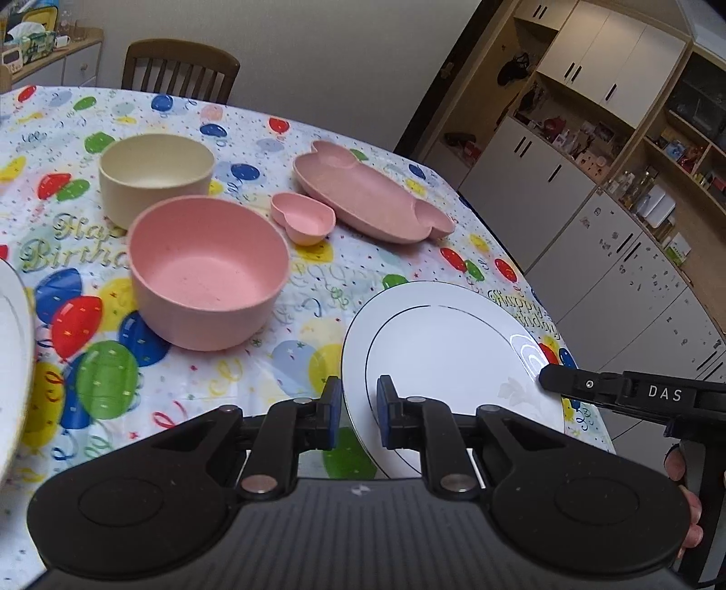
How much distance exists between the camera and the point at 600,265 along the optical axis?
1.60m

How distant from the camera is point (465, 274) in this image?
1.440 ft

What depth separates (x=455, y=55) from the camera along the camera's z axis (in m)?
2.40

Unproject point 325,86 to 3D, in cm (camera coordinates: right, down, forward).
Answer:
(-12.9, -81.8, 109.4)

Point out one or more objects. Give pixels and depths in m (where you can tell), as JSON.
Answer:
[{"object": "small pink heart-shaped dish", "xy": [304, 223]}, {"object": "pink bowl", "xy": [209, 272], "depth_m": 0.254}, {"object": "pink bear-shaped plate", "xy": [368, 200], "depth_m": 0.454}, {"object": "cream bowl", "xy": [157, 177], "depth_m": 0.288}, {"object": "white plate", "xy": [445, 345], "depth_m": 0.203}]

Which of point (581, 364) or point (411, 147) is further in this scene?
point (411, 147)

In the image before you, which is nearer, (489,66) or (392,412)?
(392,412)

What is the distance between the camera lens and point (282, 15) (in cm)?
82.8

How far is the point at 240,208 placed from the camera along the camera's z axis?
242mm

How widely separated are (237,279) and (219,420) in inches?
7.52

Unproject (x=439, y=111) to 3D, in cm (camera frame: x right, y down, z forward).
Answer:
(76.6, -182.5, 281.7)

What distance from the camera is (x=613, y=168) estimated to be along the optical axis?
153.4cm

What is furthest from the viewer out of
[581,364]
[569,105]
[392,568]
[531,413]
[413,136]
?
[413,136]

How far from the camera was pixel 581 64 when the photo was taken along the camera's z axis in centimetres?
152.3

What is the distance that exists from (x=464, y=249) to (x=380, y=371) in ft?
1.24

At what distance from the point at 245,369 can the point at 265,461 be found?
0.528 ft

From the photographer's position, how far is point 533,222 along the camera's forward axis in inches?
79.73

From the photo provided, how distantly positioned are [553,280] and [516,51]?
2244 millimetres
